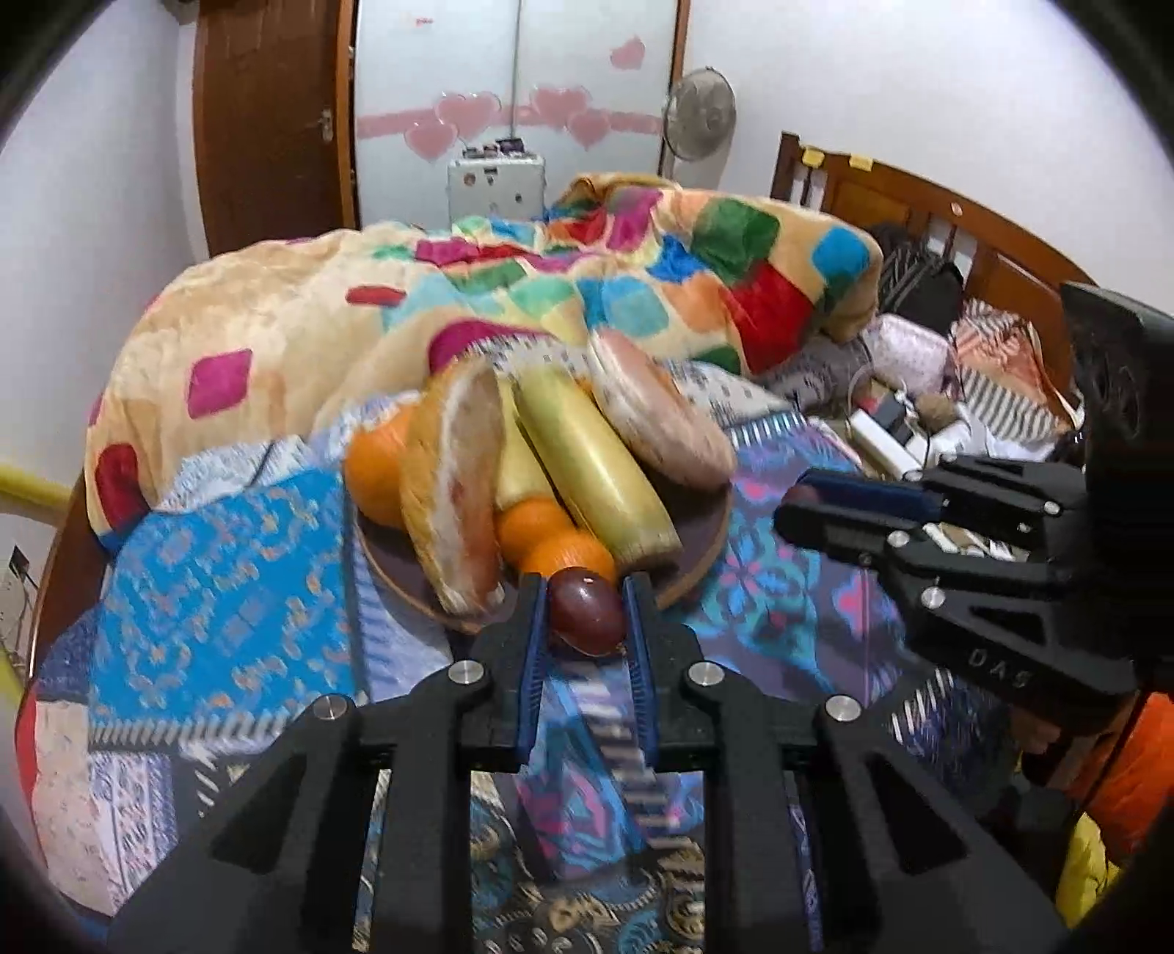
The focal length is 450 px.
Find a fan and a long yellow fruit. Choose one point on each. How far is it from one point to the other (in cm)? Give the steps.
Fan: at (698, 111), depth ≈ 126.4 cm
Long yellow fruit: at (601, 481), depth ≈ 18.7 cm
Offset across the image ≈ 144.0 cm
Depth offset = 126.4 - 18.7 = 107.7 cm
Straight-line distance = √(offset across the image² + depth offset²) = √(144.0² + 107.7²) = 179.8 cm
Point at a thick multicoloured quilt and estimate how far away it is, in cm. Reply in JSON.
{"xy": [266, 339], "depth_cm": 41.5}
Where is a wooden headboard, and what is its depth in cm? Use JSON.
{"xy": [805, 170], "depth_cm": 120.0}
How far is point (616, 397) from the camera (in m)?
0.204
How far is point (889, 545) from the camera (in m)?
0.111
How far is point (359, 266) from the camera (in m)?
0.619
